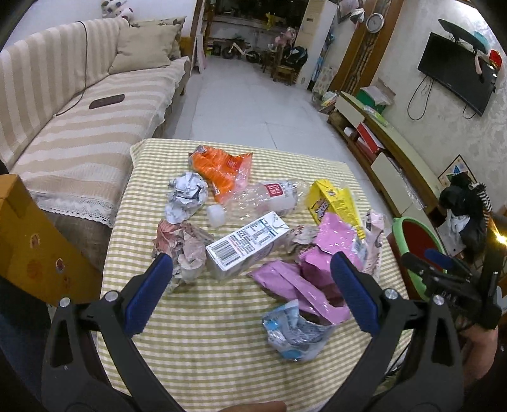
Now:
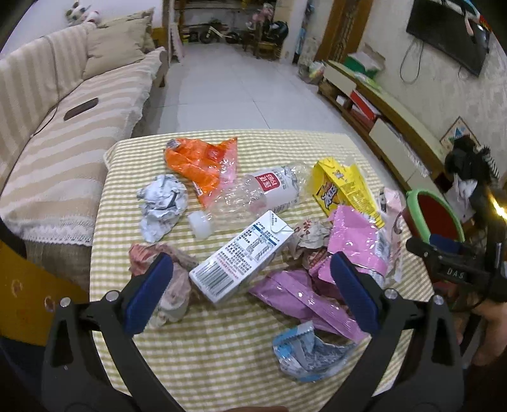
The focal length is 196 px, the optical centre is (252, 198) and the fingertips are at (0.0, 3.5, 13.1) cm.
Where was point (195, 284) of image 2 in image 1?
[209, 255]
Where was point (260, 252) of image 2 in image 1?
[263, 239]
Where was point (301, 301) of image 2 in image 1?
[290, 283]
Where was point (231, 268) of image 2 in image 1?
[239, 247]
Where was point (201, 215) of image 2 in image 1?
[219, 208]
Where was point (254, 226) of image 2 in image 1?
[260, 221]
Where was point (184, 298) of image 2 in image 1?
[201, 262]
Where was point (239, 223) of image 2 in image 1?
[245, 221]
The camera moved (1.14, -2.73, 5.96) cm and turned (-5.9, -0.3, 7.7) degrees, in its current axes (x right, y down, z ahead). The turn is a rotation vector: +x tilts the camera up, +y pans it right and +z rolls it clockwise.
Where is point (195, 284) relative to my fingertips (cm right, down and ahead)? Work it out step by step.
Same point in image 1: (209, 255)
Lens distortion: too large to triangulate
Depth by eye ≈ 15.8 cm
Right of the camera ≈ -5.2 cm
Down from the camera ≈ 7.7 cm
From the fingertips = (right, down, depth) - fingertips = (-5.2, 7.7, 15.8) - (0.0, 3.5, 13.1) = (-5.2, 4.2, 2.7) cm
Between the fingers? no
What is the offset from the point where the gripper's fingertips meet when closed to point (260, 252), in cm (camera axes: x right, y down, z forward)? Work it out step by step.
Same point in image 1: (263, 239)
Lens distortion: small
With the camera's turn undone = (263, 239) rotated by (5.9, 0.3, -7.7) degrees = (268, 217)
Shift in y = 217 - 252 = -35 px
Pixels from centre = 217 - 198 = 19 px
Depth = (focal length * move down - pixels from centre * move ahead) / shift = (196 * (-2.73) - 19 * 5.96) / (-35) = (-535.08 - 113.24) / (-35) = -648.32 / (-35) = 18.5 cm
Right of the camera ≈ 0.8 cm
Down from the camera ≈ 5.3 cm
From the fingertips = (right, down, depth) - fingertips = (0.8, 5.3, 18.5) - (0.0, 3.5, 13.1) = (0.8, 1.8, 5.4) cm
Between the fingers? no
